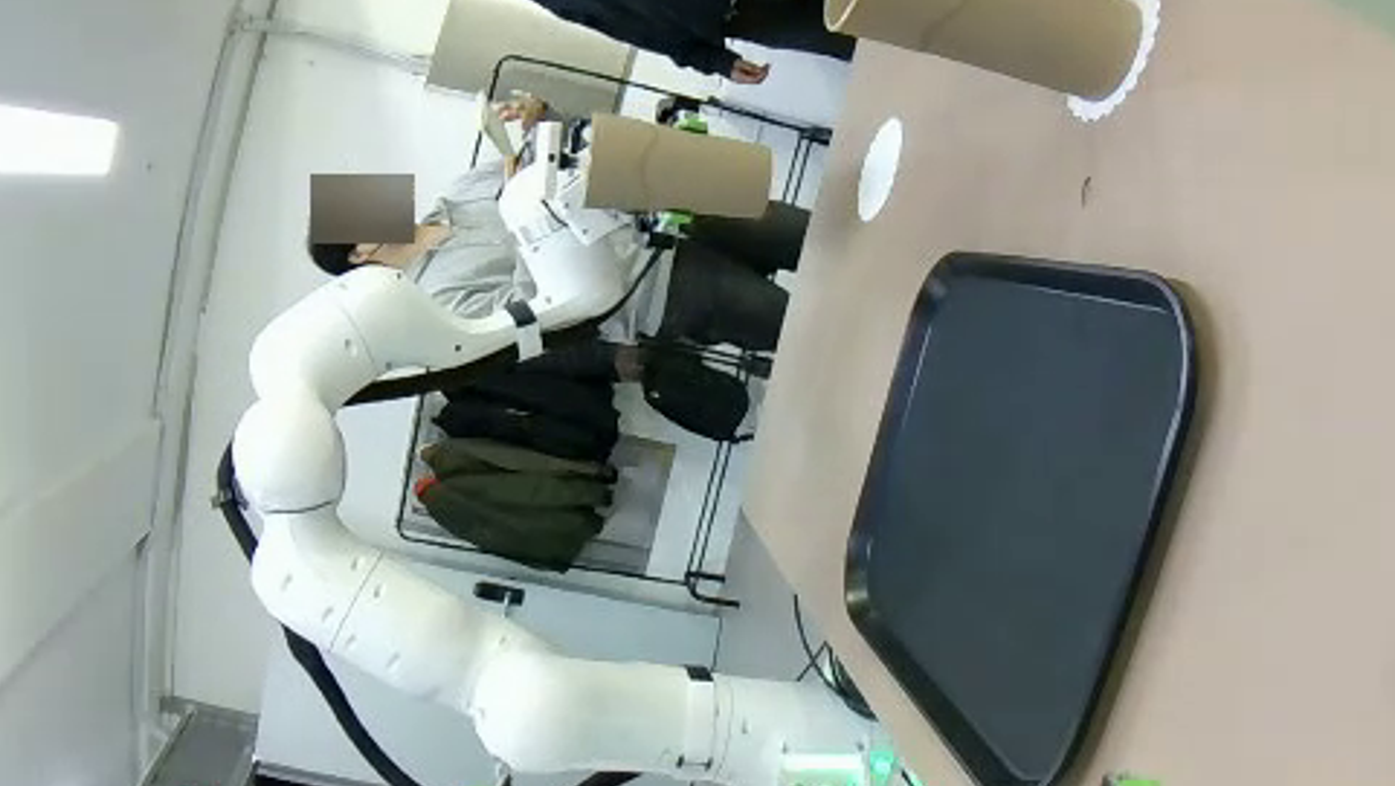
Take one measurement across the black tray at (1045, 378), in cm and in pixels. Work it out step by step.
Physical span ≈ 26.3 cm
Opposite edges: (946, 743), (1078, 268)
Apparent span = √((1078 − 946)² + (743 − 268)²) = 493 px
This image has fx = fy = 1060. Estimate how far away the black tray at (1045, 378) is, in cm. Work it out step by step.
Distance = focal length × physical span ÷ apparent span = 1060 × 26.3 ÷ 493 = 56.5 cm
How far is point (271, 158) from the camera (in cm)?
372.7
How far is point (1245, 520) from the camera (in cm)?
38.5
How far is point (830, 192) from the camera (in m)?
1.053
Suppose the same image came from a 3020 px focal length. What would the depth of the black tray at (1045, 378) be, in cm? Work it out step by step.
Distance = focal length × physical span ÷ apparent span = 3020 × 26.3 ÷ 493 = 161.1 cm
